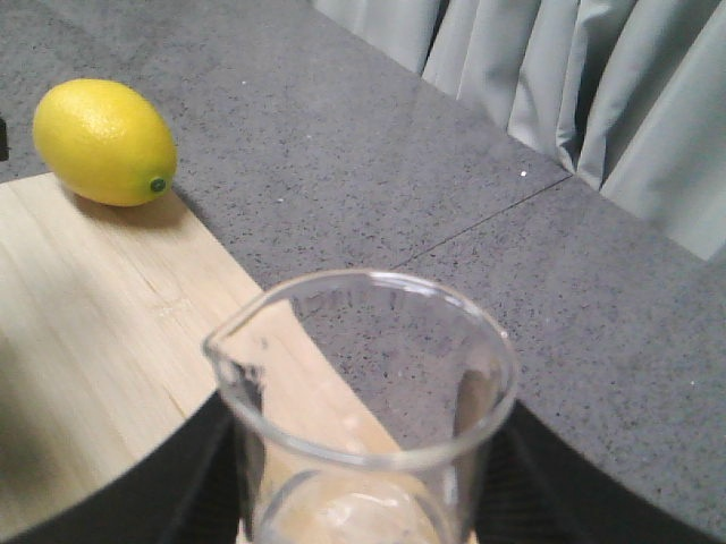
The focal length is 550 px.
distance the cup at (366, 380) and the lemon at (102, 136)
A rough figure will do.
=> approximately 237 millimeters
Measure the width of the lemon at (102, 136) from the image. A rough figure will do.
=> approximately 79 millimeters
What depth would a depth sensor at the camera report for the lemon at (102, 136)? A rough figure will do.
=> approximately 286 millimeters
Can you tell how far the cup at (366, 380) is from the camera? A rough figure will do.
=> approximately 113 millimeters
